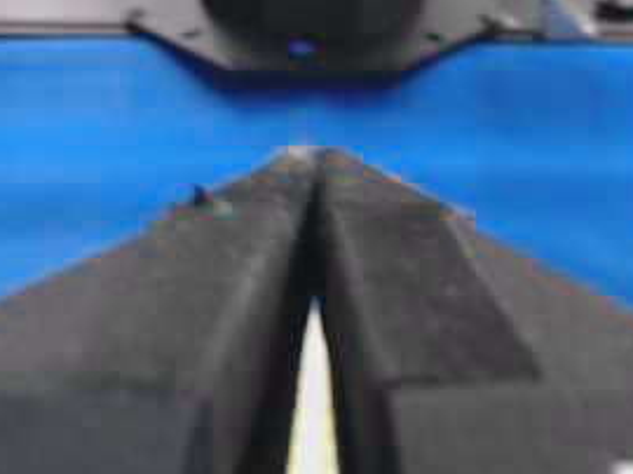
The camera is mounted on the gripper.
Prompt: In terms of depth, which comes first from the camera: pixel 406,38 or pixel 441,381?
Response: pixel 441,381

